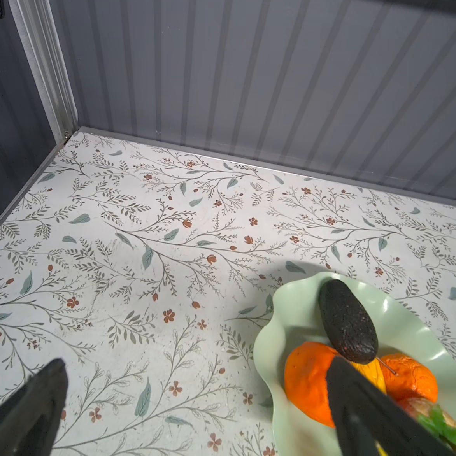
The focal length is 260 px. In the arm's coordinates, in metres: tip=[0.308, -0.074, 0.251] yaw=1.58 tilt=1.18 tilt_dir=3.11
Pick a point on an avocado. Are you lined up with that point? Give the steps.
Avocado: pixel (347, 322)
Where the gripper would land if it went straight down: (171, 435)
Error right in the image ≈ 0.179 m
Error up in the image ≈ 0.082 m
Image right, in the arm's axes = (cos(yaw), sin(yaw)) = (cos(1.58), sin(1.58)) = (-0.009, 1.000)
Image up, in the arm's axes = (-sin(yaw), cos(yaw)) = (-1.000, -0.009)
Move = error right × image right + error up × image up = 0.179 × (-0.009, 1.000) + 0.082 × (-1.000, -0.009) = (-0.084, 0.178) m
Target = tip + move = (0.308, -0.074) + (-0.084, 0.178) = (0.224, 0.104) m
Distance to move = √((-0.084)² + 0.178²) = 0.197 m
Lined up (within 0.02 m)? 0.197 ≥ 0.02, so no
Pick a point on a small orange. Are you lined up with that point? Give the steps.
Small orange: pixel (414, 383)
Where the gripper would land if it went straight down: (171, 435)
Error right in the image ≈ 0.249 m
Error up in the image ≈ 0.035 m
Image right, in the arm's axes = (cos(yaw), sin(yaw)) = (cos(1.58), sin(1.58)) = (-0.009, 1.000)
Image up, in the arm's axes = (-sin(yaw), cos(yaw)) = (-1.000, -0.009)
Move = error right × image right + error up × image up = 0.249 × (-0.009, 1.000) + 0.035 × (-1.000, -0.009) = (-0.037, 0.249) m
Target = tip + move = (0.308, -0.074) + (-0.037, 0.249) = (0.271, 0.175) m
Distance to move = √((-0.037)² + 0.249²) = 0.252 m
Lined up (within 0.02 m)? 0.252 ≥ 0.02, so no
